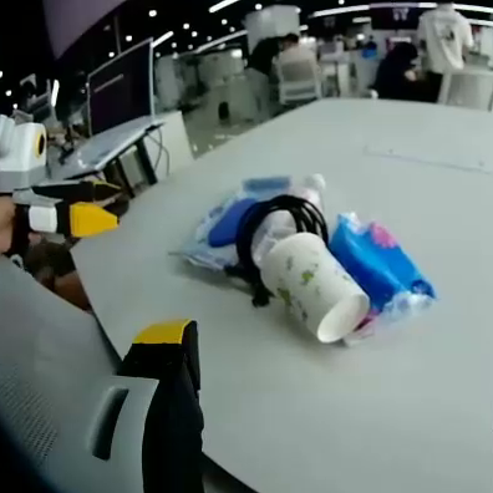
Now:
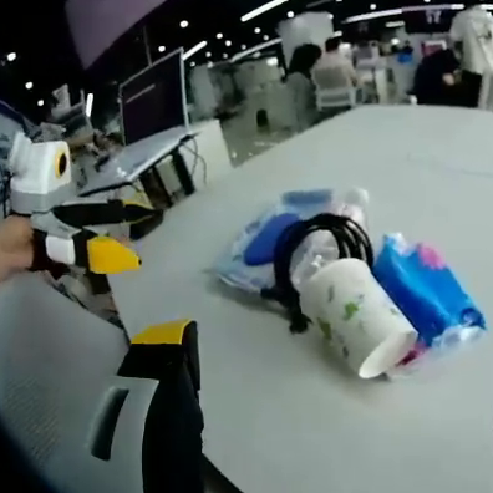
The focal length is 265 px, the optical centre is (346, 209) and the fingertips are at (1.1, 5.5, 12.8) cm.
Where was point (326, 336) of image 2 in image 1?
[287, 303]
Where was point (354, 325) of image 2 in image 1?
[310, 290]
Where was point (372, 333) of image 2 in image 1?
[327, 296]
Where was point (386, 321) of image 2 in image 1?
[340, 286]
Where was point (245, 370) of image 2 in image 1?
[213, 343]
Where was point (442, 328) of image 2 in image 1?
[392, 294]
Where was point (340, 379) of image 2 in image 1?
[301, 344]
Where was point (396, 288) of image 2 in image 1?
[350, 262]
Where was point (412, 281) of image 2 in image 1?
[365, 255]
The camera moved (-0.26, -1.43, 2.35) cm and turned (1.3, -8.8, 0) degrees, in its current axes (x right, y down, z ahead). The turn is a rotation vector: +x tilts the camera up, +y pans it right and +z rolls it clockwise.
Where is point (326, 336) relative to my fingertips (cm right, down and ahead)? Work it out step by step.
Same point in image 1: (287, 303)
Lens distortion: too large to triangulate
Depth ≈ 18.6 cm
Right of the camera ≈ -1.5 cm
Down from the camera ≈ 9.8 cm
From the fingertips = (right, down, depth) − fingertips = (-1.5, 9.8, 18.6) − (1.1, 5.5, 12.8) = (-2.6, 4.3, 5.8) cm
Between the fingers? no
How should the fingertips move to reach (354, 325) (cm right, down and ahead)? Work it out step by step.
Same point in image 1: (310, 290)
Lens distortion: too large to triangulate
Depth ≈ 16.7 cm
Right of the camera ≈ 0.5 cm
Down from the camera ≈ 7.9 cm
From the fingertips = (right, down, depth) − fingertips = (0.5, 7.9, 16.7) − (1.1, 5.5, 12.8) = (-0.6, 2.4, 3.9) cm
Between the fingers? no
